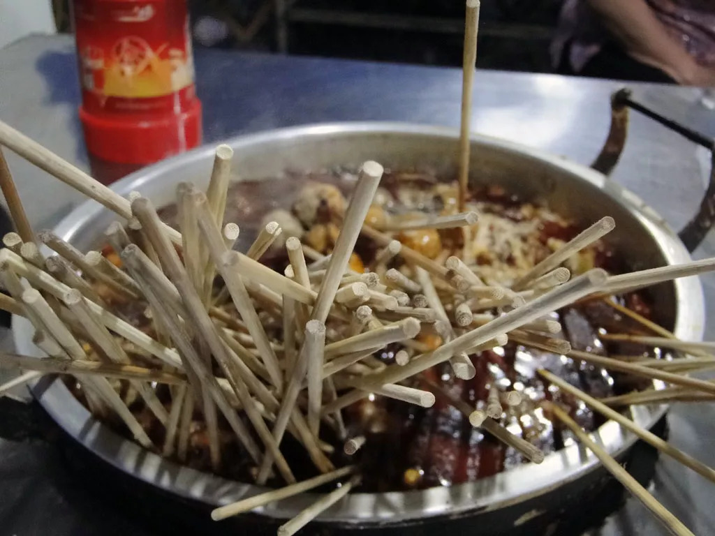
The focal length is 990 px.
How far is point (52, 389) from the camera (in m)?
0.525
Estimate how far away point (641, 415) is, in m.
0.531
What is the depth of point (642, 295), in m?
0.700
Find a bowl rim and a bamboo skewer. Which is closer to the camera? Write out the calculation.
Bowl rim: at (363, 502), depth ≈ 48.6 cm
Bamboo skewer: at (204, 322), depth ≈ 42.9 cm
Compare the depths: 42.9 < 48.6
Closer: bamboo skewer
